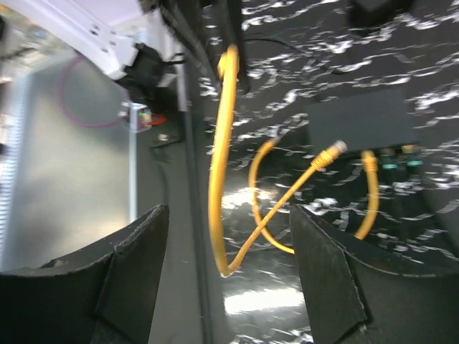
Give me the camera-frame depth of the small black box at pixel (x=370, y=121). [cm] Approximately 45.5 cm.
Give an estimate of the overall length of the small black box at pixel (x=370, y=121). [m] It measures roughly 0.156 m.
